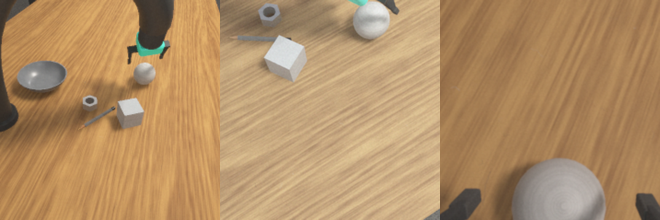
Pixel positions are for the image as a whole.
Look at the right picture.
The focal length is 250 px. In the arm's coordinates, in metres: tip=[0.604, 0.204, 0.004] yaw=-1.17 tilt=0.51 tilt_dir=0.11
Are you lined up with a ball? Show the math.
Ball: at (558, 206)
Spot straight below the gripper: (556, 197)
Offset right in the picture ≈ 0.001 m
Offset up in the picture ≈ -0.005 m
Picture right, in the arm's axes = (cos(yaw), sin(yaw)) = (cos(-1.17), sin(-1.17)) = (0.390, -0.921)
Picture up, in the arm's axes = (-sin(yaw), cos(yaw)) = (0.921, 0.390)
Move = offset right * picture right + offset up * picture up = 0.001 * (0.390, -0.921) + (-0.005) * (0.921, 0.390) = (-0.004, -0.003) m
Goal = tip + move = (0.604, 0.204) + (-0.004, -0.003) = (0.600, 0.201) m
Distance to move = sqrt((-0.004)^2 + (-0.003)^2) = 0.005 m
Lined up (within 0.02 m)? 0.005 < 0.02, so yes
